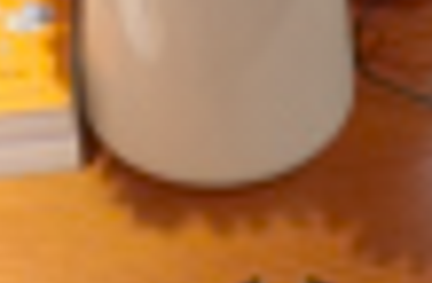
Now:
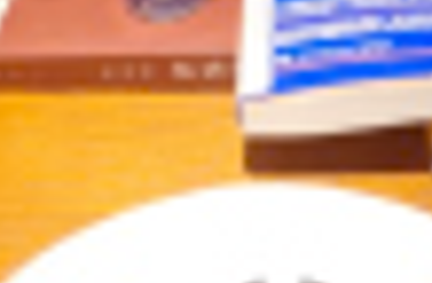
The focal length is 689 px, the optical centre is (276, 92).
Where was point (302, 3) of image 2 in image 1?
out of view
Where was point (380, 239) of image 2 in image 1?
out of view
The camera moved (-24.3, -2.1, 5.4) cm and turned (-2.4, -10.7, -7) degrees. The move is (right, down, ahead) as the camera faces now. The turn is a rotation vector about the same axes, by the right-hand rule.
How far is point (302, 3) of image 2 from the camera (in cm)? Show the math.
Match in image 1: out of view, so can't triangulate
Depth by eye ≈ 26.6 cm
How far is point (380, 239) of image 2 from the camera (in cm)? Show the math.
Match in image 1: out of view, so can't triangulate
Depth by eye ≈ 24.3 cm
